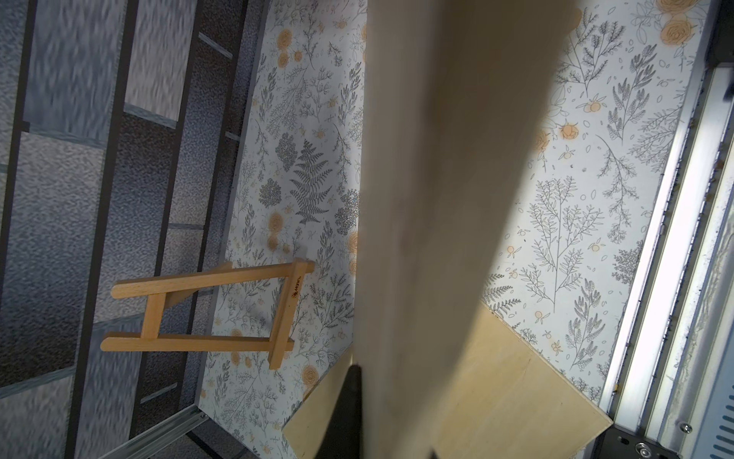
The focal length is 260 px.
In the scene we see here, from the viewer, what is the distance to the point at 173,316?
0.568 m

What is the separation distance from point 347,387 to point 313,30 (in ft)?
2.000

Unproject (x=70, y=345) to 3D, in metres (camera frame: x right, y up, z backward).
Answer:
(-0.500, -0.184, -0.428)

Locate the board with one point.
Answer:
(436, 199)

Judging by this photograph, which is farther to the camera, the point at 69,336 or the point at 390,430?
the point at 69,336

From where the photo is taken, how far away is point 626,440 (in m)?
0.309

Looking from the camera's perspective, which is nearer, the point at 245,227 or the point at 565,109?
the point at 565,109

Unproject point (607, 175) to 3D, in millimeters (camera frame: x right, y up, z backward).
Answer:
(299, 62, -325)

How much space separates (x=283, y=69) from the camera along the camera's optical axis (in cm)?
54.1

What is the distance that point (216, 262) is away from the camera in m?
0.638

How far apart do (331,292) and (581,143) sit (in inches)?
17.11

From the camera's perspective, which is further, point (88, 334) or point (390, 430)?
point (88, 334)

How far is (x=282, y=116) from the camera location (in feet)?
1.768

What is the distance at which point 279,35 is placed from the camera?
548 mm

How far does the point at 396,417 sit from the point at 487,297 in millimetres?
354

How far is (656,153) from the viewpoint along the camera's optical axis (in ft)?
1.009

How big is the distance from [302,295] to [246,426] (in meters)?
0.312

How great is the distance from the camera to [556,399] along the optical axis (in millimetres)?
335
